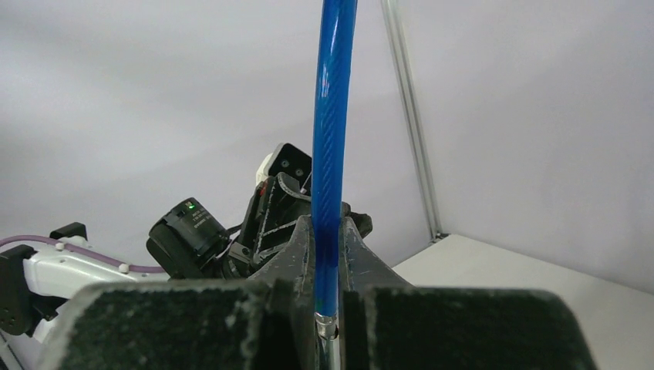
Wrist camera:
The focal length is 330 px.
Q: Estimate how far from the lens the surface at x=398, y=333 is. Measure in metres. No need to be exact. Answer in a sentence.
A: The surface at x=398, y=333 lies at roughly 0.03 metres from the camera.
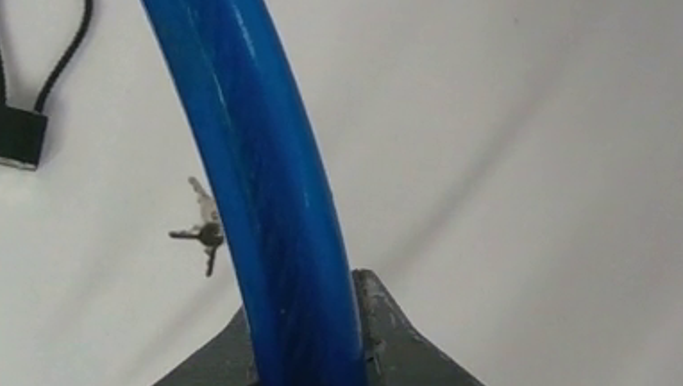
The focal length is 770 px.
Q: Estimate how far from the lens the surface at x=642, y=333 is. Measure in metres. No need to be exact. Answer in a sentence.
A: The surface at x=642, y=333 lies at roughly 0.58 metres from the camera.
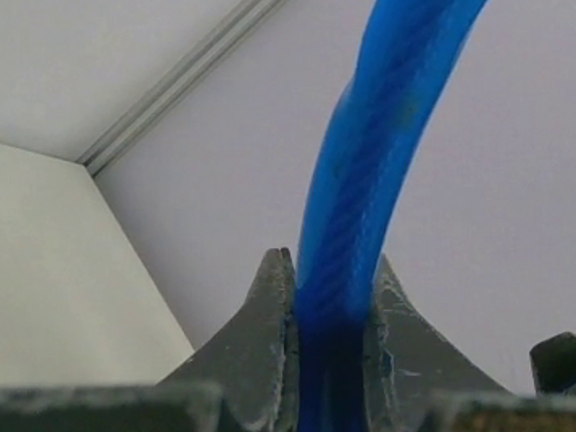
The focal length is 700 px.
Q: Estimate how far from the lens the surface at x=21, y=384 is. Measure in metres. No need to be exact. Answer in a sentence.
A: The surface at x=21, y=384 lies at roughly 0.64 metres from the camera.
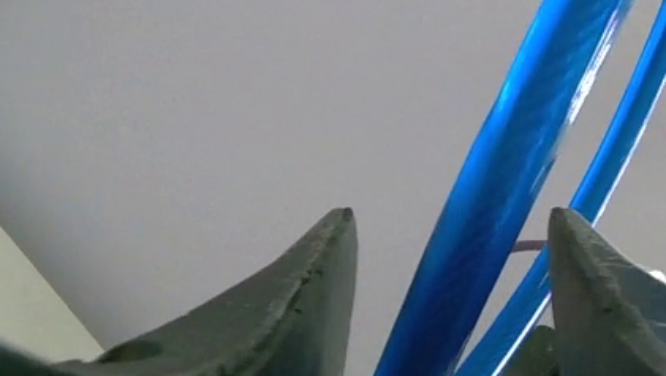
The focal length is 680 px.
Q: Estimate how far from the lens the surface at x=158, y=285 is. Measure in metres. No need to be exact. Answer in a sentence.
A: The surface at x=158, y=285 lies at roughly 0.85 metres from the camera.
